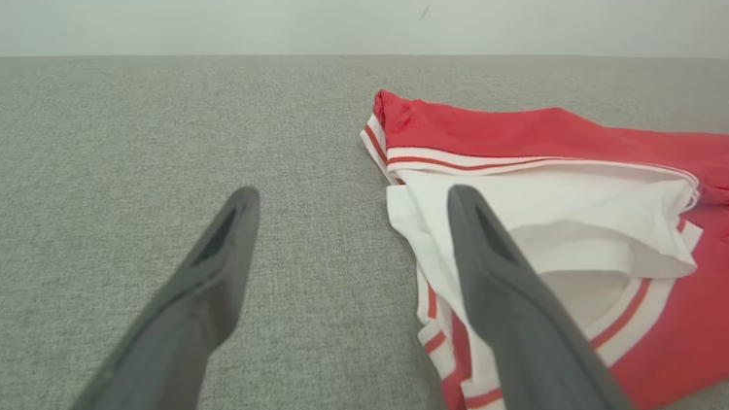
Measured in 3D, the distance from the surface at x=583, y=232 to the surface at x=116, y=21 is 563 mm.
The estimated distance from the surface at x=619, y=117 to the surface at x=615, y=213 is 196 mm.
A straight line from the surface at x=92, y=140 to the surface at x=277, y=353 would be 190 mm long.
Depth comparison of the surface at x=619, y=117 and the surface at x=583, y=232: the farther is the surface at x=619, y=117.
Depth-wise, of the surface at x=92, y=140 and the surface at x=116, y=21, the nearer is the surface at x=92, y=140.
